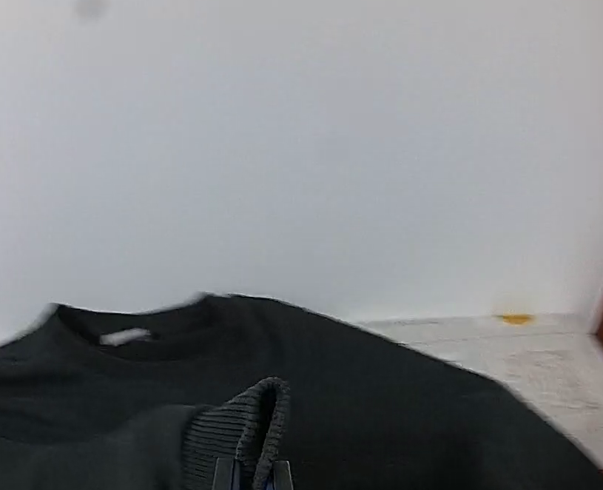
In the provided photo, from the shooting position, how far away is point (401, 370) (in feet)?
1.120

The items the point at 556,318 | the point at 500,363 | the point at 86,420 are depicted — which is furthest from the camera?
the point at 556,318

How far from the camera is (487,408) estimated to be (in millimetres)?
292

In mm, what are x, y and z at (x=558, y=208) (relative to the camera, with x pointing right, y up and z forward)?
(239, 47, 381)

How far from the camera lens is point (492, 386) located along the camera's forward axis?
0.316m

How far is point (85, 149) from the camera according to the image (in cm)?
34.2

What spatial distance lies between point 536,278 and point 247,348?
0.957 ft

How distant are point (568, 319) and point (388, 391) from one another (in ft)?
0.752

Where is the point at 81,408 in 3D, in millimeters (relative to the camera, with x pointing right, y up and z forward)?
(-175, -124, 316)

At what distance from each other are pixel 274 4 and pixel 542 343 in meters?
0.360

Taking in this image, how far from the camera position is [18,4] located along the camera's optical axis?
27.6 cm

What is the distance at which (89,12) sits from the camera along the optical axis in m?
0.290

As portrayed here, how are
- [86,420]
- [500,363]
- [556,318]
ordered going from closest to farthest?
[86,420] < [500,363] < [556,318]

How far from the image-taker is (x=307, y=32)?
313 mm

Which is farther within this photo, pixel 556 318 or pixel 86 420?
pixel 556 318

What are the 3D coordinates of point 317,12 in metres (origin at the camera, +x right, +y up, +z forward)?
(0.016, 0.172, 0.307)

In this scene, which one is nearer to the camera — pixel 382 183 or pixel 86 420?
pixel 86 420

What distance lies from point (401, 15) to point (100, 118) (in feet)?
0.789

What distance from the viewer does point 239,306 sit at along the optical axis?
38.7cm

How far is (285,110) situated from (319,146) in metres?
0.039

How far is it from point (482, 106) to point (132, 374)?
14.16 inches

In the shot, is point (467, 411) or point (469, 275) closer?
point (467, 411)

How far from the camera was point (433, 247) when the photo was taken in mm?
399
